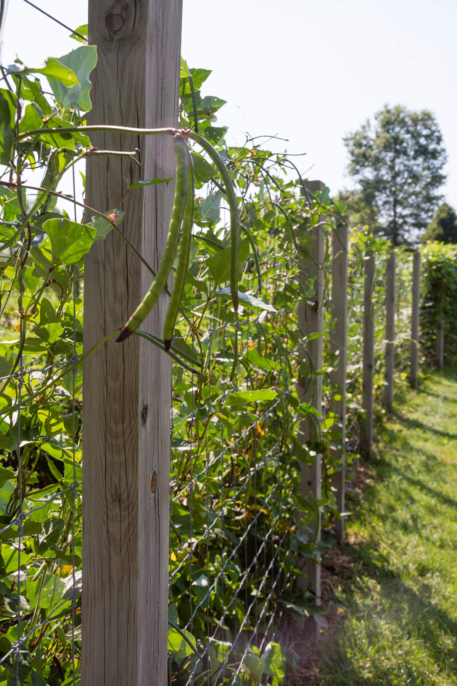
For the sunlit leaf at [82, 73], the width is 45 millimetres.
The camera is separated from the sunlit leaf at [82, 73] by 644 millimetres.
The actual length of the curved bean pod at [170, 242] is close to 182 millimetres.
